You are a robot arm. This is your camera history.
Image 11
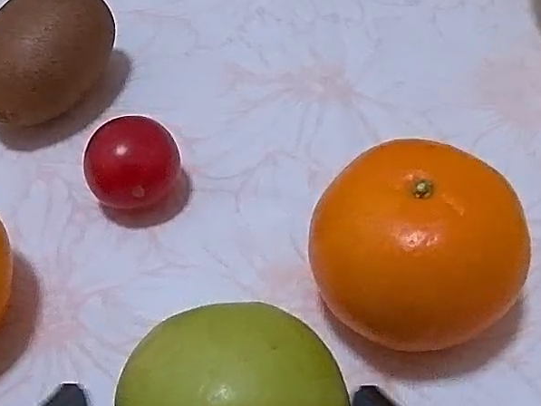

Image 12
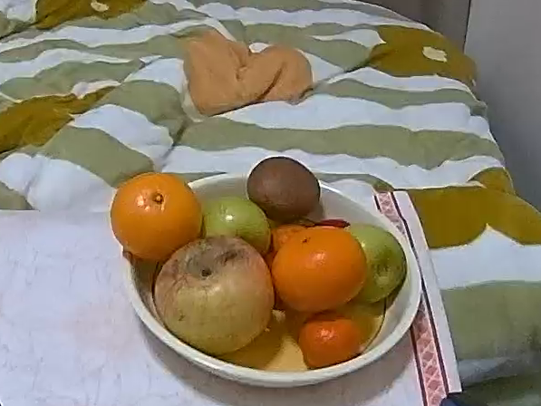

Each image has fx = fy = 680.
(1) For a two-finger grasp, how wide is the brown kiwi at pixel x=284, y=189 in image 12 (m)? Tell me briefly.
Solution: Best guess: 0.054 m.
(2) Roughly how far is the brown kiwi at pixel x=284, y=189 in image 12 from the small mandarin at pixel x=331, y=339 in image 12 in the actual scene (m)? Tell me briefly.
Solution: About 0.122 m, straight-line.
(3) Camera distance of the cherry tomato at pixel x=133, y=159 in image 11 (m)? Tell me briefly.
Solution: The cherry tomato at pixel x=133, y=159 in image 11 sits about 0.208 m away.
